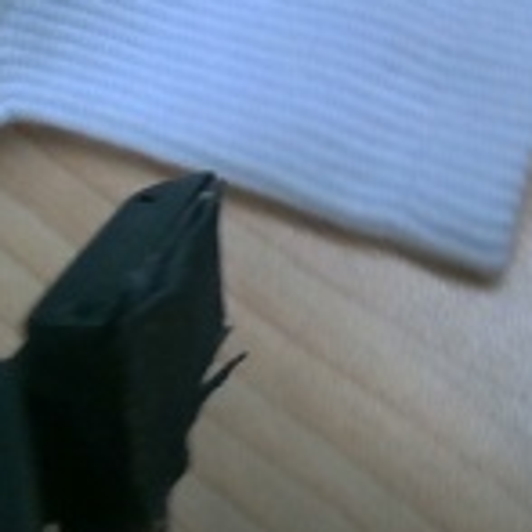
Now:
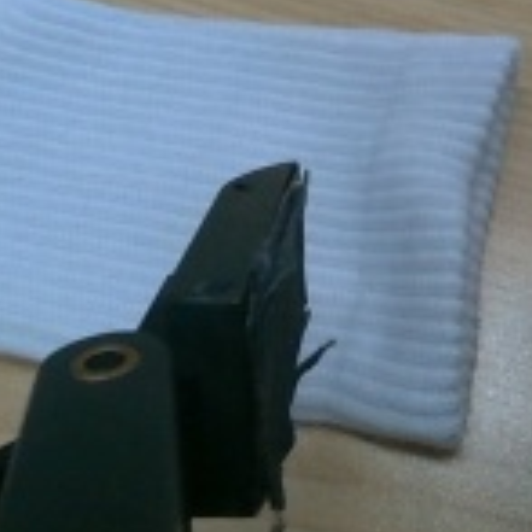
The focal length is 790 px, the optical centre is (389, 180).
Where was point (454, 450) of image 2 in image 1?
moved
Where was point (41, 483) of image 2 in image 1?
on the gripper
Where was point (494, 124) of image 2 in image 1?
moved
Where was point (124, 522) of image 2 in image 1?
on the gripper
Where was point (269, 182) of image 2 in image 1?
on the gripper
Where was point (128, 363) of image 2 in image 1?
on the gripper
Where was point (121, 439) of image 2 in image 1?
on the gripper
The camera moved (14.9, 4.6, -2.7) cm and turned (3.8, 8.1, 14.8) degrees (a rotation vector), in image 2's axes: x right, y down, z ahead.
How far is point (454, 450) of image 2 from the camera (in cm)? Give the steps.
Match in image 1: it moved, so can't triangulate
Depth by eye ~ 12.3 cm
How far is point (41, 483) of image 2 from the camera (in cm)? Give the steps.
Match in image 1: it moves with the camera, so can't triangulate
Depth by eye ~ 5.5 cm
